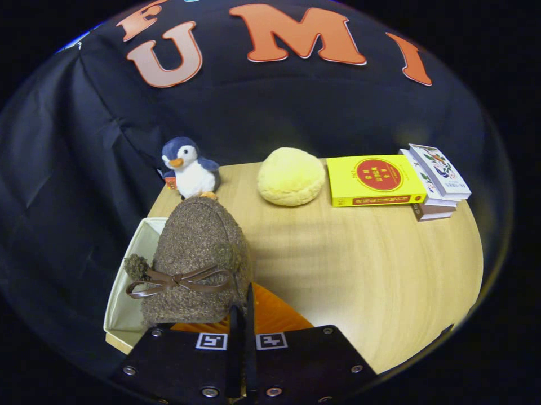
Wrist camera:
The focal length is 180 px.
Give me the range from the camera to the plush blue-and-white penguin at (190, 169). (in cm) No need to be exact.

44 centimeters

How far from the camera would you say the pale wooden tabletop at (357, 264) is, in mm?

337 millimeters

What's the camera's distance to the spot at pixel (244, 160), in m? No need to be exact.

0.71 meters

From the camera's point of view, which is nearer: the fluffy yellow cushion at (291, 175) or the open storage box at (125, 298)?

the open storage box

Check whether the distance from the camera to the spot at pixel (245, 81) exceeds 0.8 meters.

nope

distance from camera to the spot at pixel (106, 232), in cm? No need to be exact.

56 centimeters

